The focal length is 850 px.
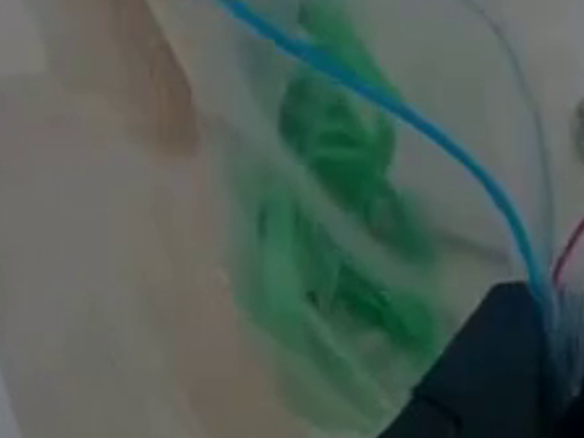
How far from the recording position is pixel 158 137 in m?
0.312

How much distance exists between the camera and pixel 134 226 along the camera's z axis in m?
0.289

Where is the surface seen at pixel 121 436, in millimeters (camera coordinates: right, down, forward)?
(-45, 60, 249)

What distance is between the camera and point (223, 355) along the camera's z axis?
264mm

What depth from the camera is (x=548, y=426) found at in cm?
8.4

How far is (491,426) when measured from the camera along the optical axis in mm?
67

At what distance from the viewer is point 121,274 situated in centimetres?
27.9

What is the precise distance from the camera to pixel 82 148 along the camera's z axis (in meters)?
0.307

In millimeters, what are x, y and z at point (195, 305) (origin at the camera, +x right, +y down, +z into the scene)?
(-28, 26, 273)

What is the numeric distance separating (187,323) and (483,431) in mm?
209

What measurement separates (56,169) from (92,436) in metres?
0.095

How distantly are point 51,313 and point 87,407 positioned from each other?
1.31 inches

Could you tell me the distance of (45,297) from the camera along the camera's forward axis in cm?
27.3

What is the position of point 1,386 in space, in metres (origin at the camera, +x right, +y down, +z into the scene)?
(-0.078, 0.046, 0.257)

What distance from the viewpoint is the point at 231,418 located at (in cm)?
25.3

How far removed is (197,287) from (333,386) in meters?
0.055
